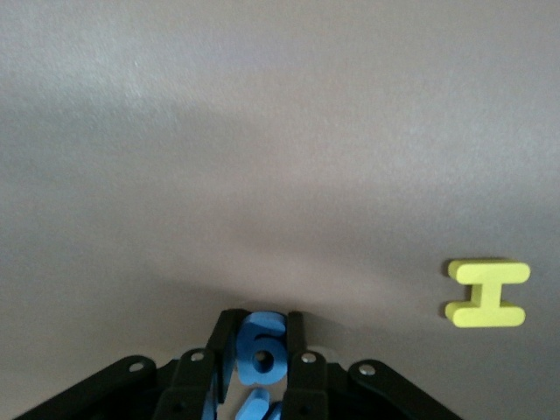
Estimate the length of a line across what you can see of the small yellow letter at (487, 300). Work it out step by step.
Real size ≈ 3.0 cm
Edges: (487, 260), (487, 326)
Size in pixels = 326 - 260 = 66 px
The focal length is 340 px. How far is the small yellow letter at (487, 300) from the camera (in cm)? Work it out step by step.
Distance from the camera = focal length · real size / size in pixels = 340 · 3.0 / 66 = 15.5 cm
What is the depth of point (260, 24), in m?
0.14
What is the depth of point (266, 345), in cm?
14.6
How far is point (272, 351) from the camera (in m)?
0.15
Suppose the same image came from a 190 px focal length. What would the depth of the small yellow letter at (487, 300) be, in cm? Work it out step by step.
Distance from the camera = focal length · real size / size in pixels = 190 · 3.0 / 66 = 8.6 cm
